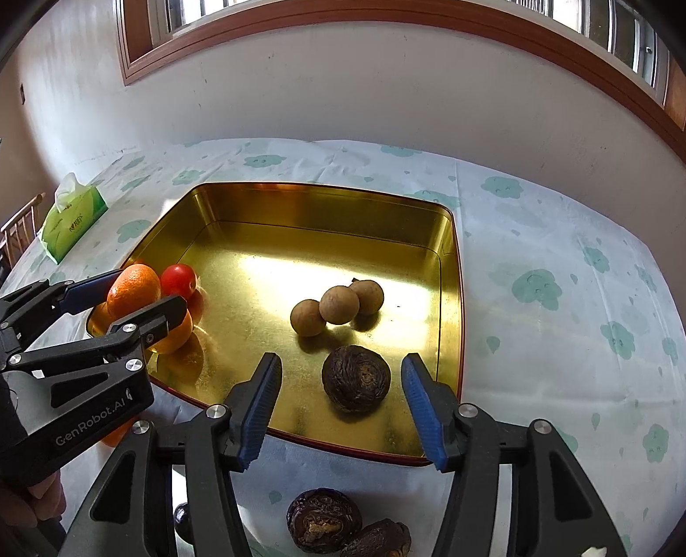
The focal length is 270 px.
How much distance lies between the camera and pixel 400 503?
107 mm

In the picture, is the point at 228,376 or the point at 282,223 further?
the point at 282,223

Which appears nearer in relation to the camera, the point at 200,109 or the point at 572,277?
the point at 572,277

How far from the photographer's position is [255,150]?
15.17 inches

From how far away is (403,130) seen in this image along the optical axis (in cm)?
45.6

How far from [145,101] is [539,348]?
1.032 m

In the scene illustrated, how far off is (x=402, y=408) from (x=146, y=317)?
15.0 cm

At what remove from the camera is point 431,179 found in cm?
31.5

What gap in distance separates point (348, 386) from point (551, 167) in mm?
554

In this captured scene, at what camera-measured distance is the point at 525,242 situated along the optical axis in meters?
0.241

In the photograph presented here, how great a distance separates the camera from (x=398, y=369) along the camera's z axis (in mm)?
161

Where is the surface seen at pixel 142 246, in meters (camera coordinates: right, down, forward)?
(-0.163, -0.028, 0.176)

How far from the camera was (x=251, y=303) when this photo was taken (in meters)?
0.196

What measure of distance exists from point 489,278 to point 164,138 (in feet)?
2.963

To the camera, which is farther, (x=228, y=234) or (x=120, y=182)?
(x=120, y=182)

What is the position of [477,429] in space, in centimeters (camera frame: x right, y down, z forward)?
(4.0, 4.4, 6.3)

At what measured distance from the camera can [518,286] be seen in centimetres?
20.3

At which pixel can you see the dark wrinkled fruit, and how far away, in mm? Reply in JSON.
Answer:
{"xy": [356, 378], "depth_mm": 132}
